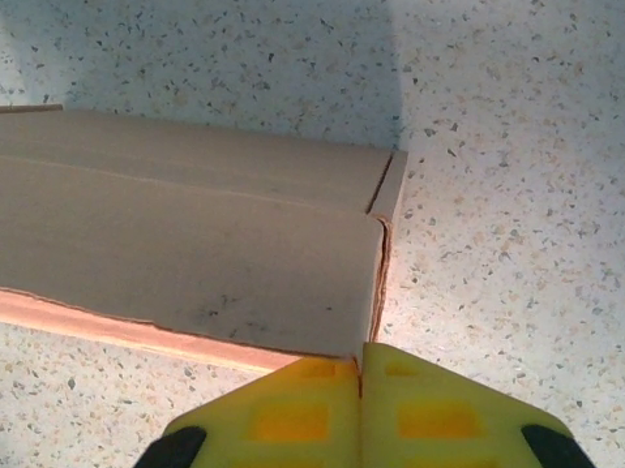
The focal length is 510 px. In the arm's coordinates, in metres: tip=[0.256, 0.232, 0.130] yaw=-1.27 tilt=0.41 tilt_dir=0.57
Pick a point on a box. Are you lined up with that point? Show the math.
Box: pixel (228, 248)
Where the gripper would land: (393, 248)
Gap right in the image ≈ -0.028 m
Gap up in the image ≈ 0.021 m
Image right, in the arm's axes = (cos(yaw), sin(yaw)) = (cos(-1.27), sin(-1.27)) = (0.296, -0.955)
Image up, in the arm's axes = (-sin(yaw), cos(yaw)) = (0.955, 0.296)
Move = gap right · image right + gap up · image up = -0.028 · (0.296, -0.955) + 0.021 · (0.955, 0.296) = (0.012, 0.033) m
New position = tip + move = (0.256, 0.232) + (0.012, 0.033) = (0.268, 0.265) m
Distance to move = √(0.012² + 0.033²) = 0.035 m
Lined up (within 0.02 m)? 0.035 ≥ 0.02, so no
